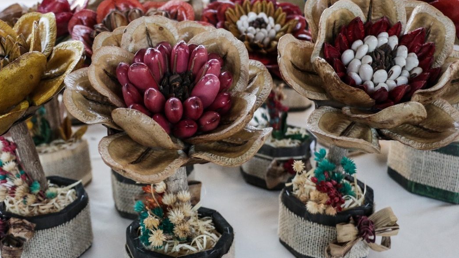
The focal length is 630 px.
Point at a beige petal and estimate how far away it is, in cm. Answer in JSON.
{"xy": [140, 159], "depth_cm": 52.5}
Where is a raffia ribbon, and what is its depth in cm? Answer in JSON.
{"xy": [364, 233], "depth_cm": 60.9}
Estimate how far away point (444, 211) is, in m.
0.727
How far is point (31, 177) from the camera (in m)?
0.679
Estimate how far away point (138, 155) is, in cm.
52.9
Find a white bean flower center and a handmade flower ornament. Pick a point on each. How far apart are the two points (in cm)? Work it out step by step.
White bean flower center: at (380, 63), depth ≈ 57.3 cm
Handmade flower ornament: at (170, 98), depth ≈ 52.7 cm
Difference across the image ≈ 19.4 cm
Depth difference = 57.3 − 52.7 = 4.6 cm
Distance = √(difference across the image² + depth difference²) = √(19.4² + 4.6²) = 19.9 cm
